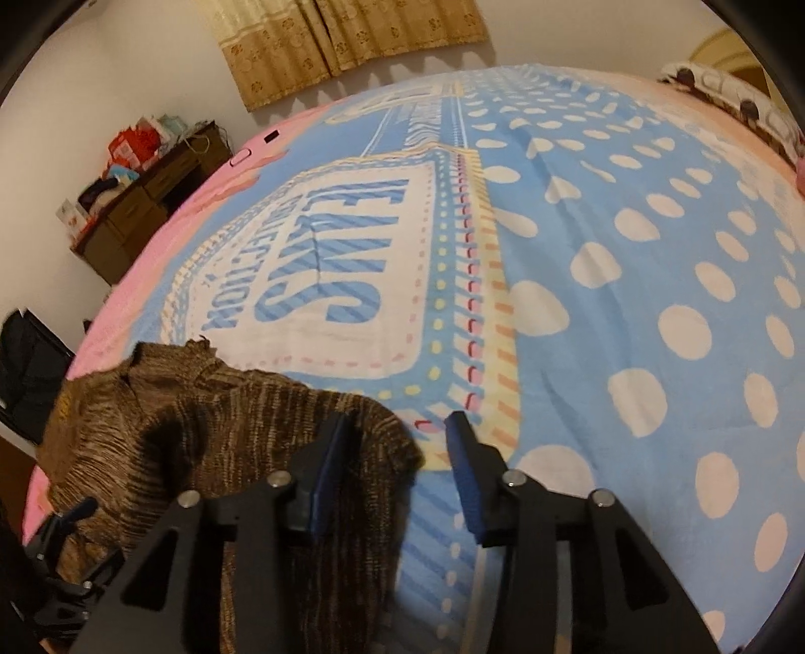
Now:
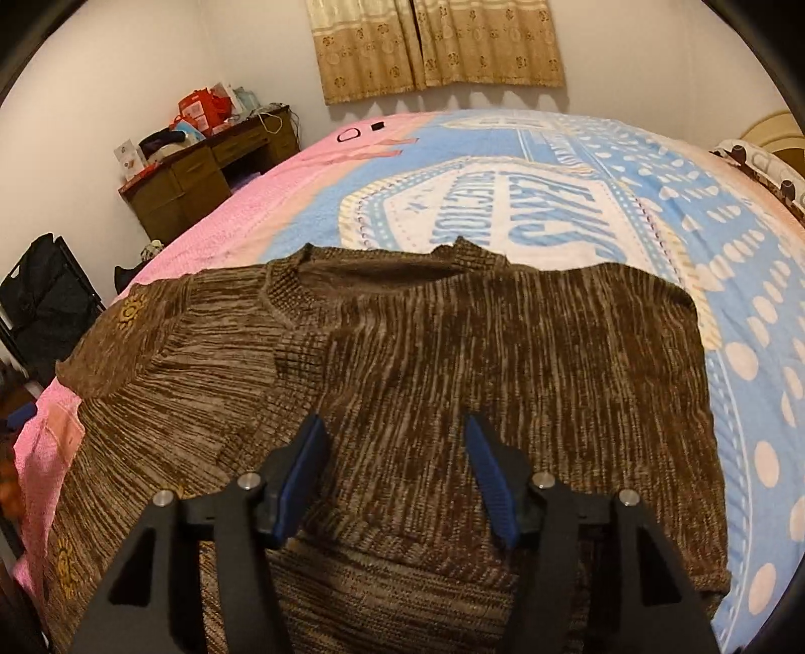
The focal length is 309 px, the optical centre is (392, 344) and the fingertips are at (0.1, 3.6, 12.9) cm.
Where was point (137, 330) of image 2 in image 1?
[68, 425]
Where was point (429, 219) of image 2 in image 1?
[212, 294]
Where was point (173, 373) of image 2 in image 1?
[84, 465]
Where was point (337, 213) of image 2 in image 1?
[166, 296]
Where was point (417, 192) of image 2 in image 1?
[224, 252]
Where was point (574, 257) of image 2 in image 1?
[293, 332]
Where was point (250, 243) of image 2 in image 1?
[120, 337]
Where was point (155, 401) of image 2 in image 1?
[79, 487]
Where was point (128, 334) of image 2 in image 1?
[65, 429]
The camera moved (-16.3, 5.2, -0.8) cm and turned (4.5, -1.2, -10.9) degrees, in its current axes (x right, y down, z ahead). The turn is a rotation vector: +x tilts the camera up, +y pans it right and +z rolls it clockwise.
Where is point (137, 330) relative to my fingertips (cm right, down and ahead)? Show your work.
In image 1: (68, 425)
Lens distortion: too large to triangulate
Estimated depth ≈ 20.8 cm
Right of the camera ≈ -23.0 cm
Down from the camera ≈ -1.3 cm
Offset = (right, down, depth) − fingertips = (-23.0, -1.3, 20.8) − (0.1, 3.6, 12.9) = (-23.1, -4.9, 7.9) cm
Between the fingers? no
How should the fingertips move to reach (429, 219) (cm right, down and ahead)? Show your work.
In image 1: (212, 294)
Lens distortion: too large to triangulate
Estimated depth ≈ 22.9 cm
Right of the camera ≈ 2.9 cm
Down from the camera ≈ -9.9 cm
Offset = (right, down, depth) − fingertips = (2.9, -9.9, 22.9) − (0.1, 3.6, 12.9) = (2.8, -13.5, 10.0) cm
Between the fingers? no
